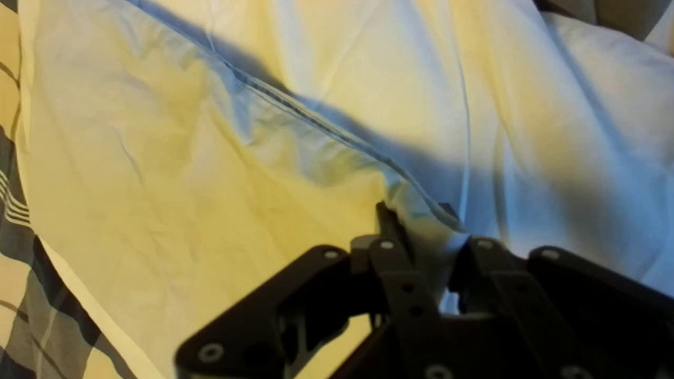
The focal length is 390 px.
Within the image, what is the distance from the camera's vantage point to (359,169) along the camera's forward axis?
7.06 inches

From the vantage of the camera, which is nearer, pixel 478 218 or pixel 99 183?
pixel 478 218

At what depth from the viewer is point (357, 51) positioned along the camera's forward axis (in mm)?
215

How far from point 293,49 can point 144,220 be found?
0.163 meters

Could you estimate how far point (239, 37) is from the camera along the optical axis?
24.7 cm

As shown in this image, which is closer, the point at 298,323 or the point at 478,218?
the point at 298,323

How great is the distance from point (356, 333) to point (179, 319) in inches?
5.93

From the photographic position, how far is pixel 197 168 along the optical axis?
23.8cm

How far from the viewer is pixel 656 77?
7.35 inches

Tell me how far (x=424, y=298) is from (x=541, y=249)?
5.4 centimetres

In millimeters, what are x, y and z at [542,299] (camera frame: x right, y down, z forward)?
(49, 26, 93)

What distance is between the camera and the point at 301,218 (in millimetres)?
206

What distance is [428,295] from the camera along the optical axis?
0.095m

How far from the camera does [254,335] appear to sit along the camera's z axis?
0.088 meters

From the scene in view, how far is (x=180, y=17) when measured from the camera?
0.264m

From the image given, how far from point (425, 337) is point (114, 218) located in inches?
11.49

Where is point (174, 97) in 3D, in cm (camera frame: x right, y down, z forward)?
(-10.4, -5.9, 24.3)

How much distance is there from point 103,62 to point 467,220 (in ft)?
0.857

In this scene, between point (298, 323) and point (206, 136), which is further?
point (206, 136)

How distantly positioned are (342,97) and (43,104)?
9.82 inches

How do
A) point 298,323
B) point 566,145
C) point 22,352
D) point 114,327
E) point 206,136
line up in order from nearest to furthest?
point 298,323, point 566,145, point 206,136, point 114,327, point 22,352

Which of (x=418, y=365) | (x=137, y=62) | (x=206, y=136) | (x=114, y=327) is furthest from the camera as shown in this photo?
(x=114, y=327)

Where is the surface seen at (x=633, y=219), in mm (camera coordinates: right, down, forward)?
(129, 12, 170)
